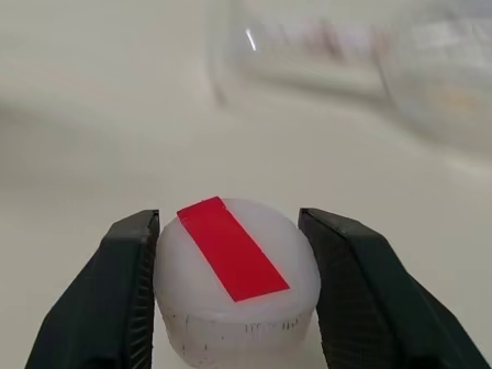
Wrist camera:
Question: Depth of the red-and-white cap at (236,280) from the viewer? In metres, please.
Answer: Estimated at 0.077 m.

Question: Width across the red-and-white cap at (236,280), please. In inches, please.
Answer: 1.3 in or so.

